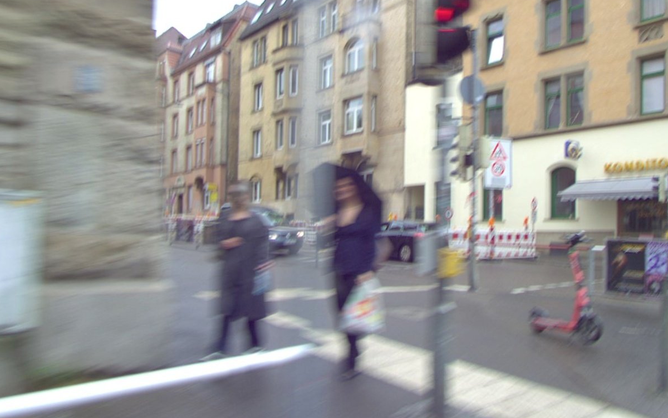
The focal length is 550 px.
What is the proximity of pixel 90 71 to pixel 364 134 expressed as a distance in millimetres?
27175

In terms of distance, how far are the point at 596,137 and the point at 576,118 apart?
217 inches

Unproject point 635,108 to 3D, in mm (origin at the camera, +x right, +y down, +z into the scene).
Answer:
(11428, -3653, 20892)

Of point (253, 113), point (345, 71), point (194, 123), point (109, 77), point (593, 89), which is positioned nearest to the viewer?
point (345, 71)

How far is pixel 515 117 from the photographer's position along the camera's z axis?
981 inches

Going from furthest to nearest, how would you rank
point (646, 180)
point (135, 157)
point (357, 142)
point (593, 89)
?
point (135, 157)
point (357, 142)
point (593, 89)
point (646, 180)

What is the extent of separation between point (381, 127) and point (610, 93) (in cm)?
1290

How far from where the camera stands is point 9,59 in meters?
4.32

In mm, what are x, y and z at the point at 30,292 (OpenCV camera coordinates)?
(-2322, 616, 4232)

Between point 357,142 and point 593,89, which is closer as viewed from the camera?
point 593,89

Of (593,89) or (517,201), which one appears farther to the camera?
(517,201)

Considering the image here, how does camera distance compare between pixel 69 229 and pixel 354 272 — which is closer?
pixel 69 229

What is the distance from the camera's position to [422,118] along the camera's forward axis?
96.2ft

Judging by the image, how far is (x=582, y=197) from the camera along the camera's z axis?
22335 millimetres

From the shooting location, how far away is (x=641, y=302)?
9.05 meters

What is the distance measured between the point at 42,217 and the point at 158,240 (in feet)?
3.10

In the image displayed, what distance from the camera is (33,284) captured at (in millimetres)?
4283

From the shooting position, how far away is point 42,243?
14.2ft

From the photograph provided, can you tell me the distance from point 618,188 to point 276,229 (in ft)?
58.8

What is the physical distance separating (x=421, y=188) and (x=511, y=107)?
7346 millimetres

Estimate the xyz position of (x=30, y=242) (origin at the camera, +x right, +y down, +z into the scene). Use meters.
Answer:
(-2.20, 0.23, 4.02)

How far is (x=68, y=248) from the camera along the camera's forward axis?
14.5 feet

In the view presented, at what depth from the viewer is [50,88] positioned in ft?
14.5
